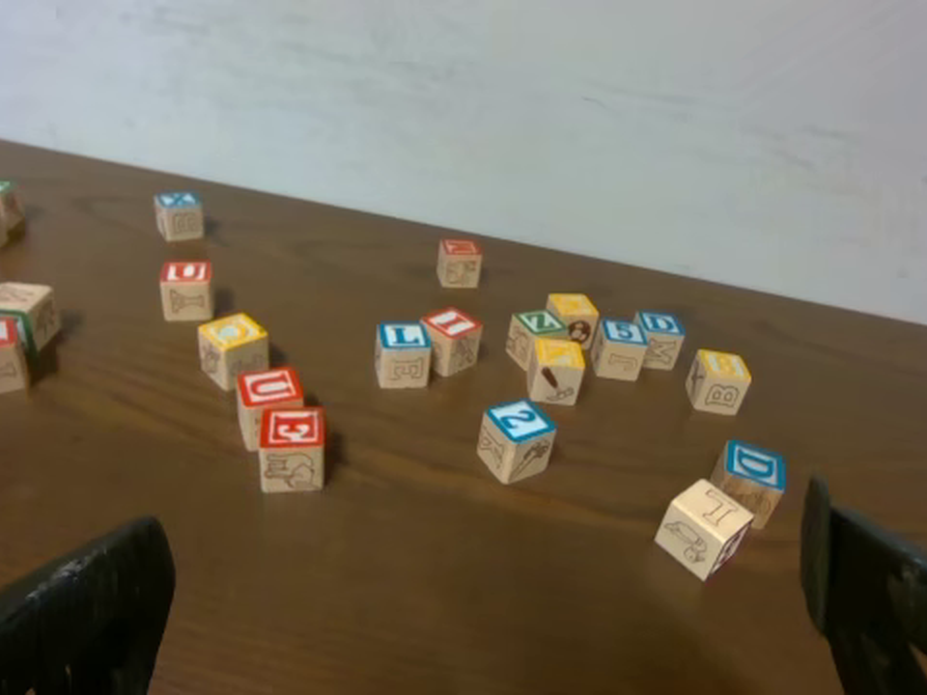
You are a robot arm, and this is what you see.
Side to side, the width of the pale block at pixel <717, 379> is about 3.8 centimetres.
